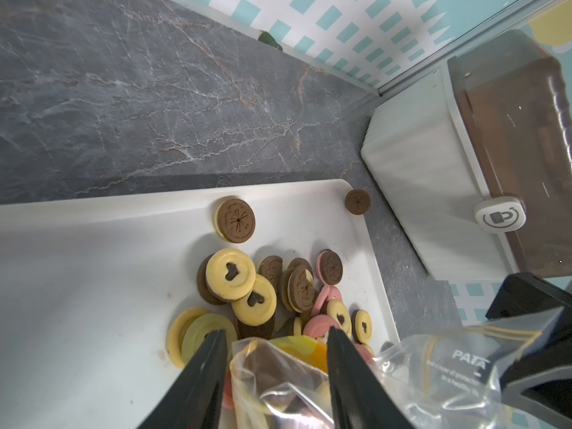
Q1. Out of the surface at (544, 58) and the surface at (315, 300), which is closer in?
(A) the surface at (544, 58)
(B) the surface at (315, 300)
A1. (B) the surface at (315, 300)

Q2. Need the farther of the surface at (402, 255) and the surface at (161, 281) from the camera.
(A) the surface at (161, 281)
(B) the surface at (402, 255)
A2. (B) the surface at (402, 255)

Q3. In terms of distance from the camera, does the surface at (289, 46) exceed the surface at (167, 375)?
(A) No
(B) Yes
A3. (B) Yes

